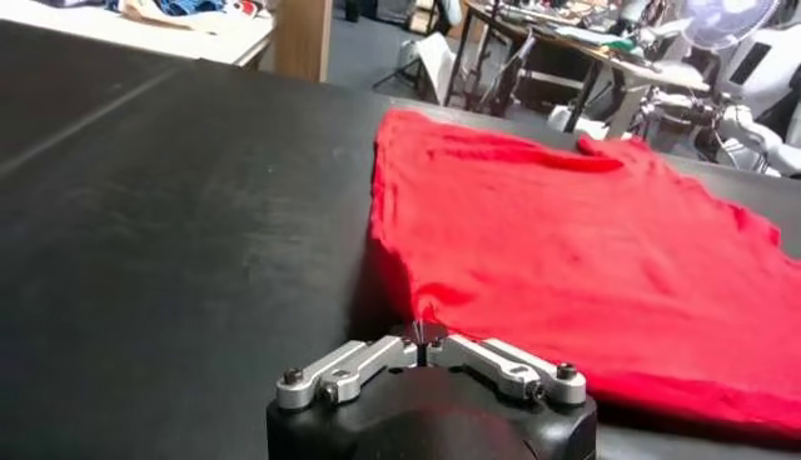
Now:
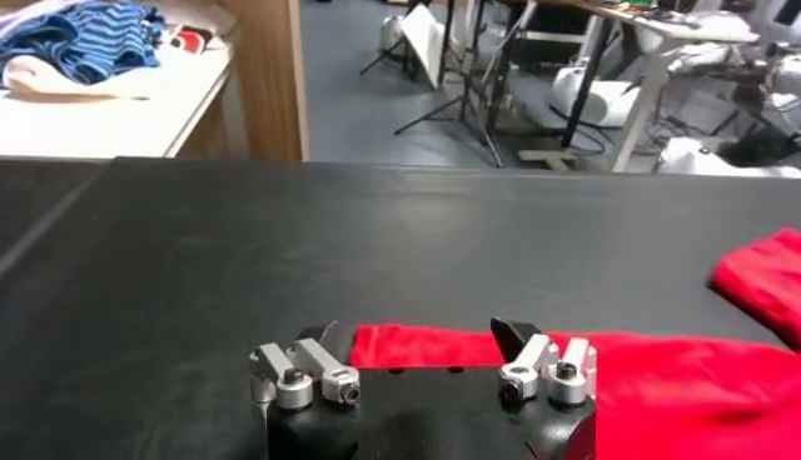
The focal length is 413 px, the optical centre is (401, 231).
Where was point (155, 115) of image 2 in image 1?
[221, 47]
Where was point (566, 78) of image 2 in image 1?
[560, 114]
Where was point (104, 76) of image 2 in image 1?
[187, 13]
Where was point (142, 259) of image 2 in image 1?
[219, 102]
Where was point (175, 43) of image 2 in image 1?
[237, 5]
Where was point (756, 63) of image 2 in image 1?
[705, 108]
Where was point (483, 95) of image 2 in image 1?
[481, 111]
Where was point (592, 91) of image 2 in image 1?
[579, 127]
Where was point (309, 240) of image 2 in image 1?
[322, 114]
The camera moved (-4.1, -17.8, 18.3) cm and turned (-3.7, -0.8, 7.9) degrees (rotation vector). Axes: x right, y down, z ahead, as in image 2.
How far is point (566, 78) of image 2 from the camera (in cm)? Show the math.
Same point in image 1: (560, 114)
Lens distortion: small
Corrected for the turn = (560, 114) rotated by (3.7, 0.8, -7.9) degrees = (550, 62)
Parallax in x = 550 − 566 = -16 px
Pixels from centre = 550 − 401 = 149 px
Depth = (focal length × move right − pixels from centre × move ahead) ÷ parallax = (413 × (-4.1) − 149 × 18.3) ÷ (-16) = (-1693.3 − 2726.7) ÷ (-16) = -4420 ÷ (-16) = 276.2 cm
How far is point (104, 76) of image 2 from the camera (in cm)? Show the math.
Same point in image 1: (187, 13)
Lens distortion: small
Corrected for the turn = (187, 13) rotated by (3.7, 0.8, -7.9) degrees = (157, 12)
Parallax in y = 12 − 76 = -64 px
Pixels from centre = 12 − 231 = -219 px
Depth = (focal length × move down − pixels from centre × move ahead) ÷ parallax = (413 × (-17.8) − (-219) × 18.3) ÷ (-64) = (-7351.4 − (-4007.7)) ÷ (-64) = -3343.7 ÷ (-64) = 52.2 cm
